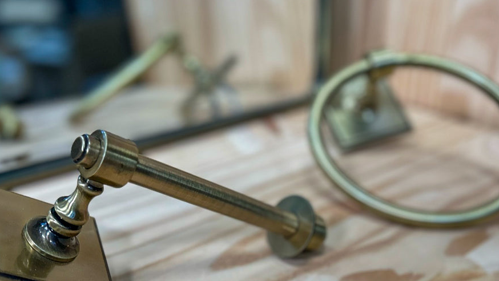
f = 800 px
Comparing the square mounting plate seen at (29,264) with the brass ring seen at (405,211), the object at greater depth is the brass ring.
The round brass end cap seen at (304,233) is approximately 3.2 centimetres in width.
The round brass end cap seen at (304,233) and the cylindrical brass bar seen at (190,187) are 8.0 centimetres apart.
